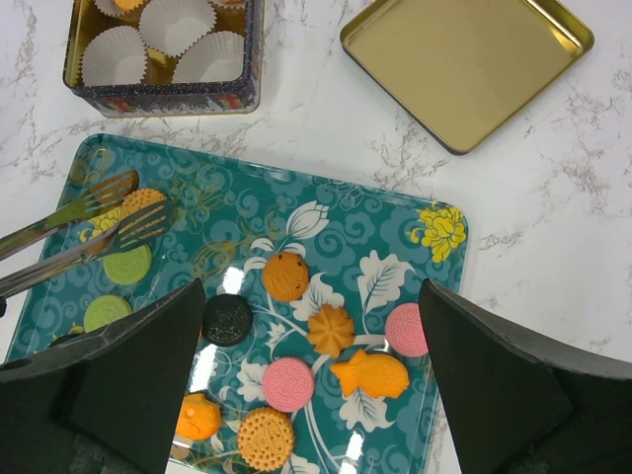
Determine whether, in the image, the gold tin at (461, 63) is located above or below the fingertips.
Above

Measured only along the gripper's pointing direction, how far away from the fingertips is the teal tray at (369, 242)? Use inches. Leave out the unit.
6

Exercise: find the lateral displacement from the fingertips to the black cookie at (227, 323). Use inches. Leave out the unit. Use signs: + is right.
-3

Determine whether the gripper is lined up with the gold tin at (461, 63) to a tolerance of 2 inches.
No

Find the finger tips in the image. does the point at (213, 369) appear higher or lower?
Lower

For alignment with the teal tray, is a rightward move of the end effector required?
Yes

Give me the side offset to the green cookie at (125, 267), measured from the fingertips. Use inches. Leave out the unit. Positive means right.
-7

